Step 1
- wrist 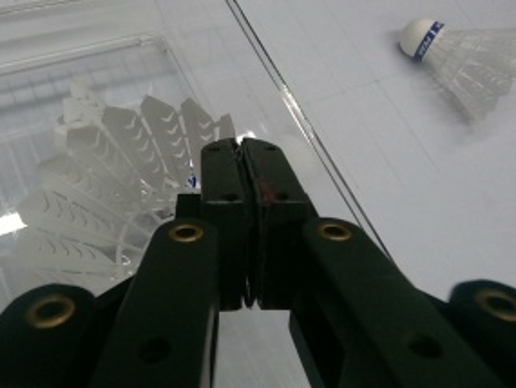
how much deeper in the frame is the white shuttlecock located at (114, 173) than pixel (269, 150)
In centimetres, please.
The white shuttlecock located at (114, 173) sits 3.3 cm further back.

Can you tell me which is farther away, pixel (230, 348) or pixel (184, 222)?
Looks like pixel (230, 348).

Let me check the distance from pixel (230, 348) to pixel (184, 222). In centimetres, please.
11.8 cm or so.

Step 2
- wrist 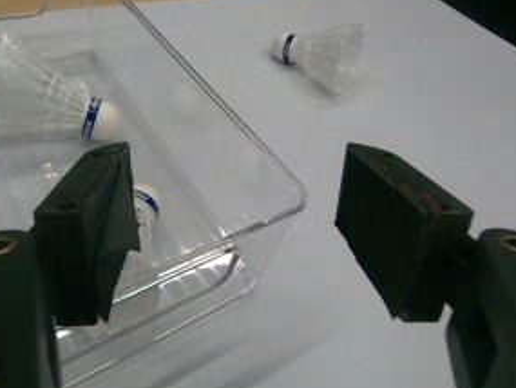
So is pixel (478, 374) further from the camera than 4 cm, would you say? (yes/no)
yes

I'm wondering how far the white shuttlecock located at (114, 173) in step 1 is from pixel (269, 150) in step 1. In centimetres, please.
roughly 6.9 cm

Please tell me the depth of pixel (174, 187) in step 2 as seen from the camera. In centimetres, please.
Its depth is about 25.2 cm.

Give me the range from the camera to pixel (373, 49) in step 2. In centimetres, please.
The depth is 46.2 cm.

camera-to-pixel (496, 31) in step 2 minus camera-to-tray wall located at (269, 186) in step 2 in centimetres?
It's 45.3 cm deeper.

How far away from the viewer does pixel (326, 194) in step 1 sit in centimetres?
23.0 cm, roughly.

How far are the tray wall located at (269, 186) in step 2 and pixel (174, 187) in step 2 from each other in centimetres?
That's roughly 8.9 cm.

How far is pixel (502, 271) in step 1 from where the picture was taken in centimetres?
Maybe 24.8 cm.

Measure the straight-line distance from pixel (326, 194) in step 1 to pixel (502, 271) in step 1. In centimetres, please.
Straight line: 11.7 cm.

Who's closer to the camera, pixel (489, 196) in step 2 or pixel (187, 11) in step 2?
Pixel (489, 196) in step 2 is closest.

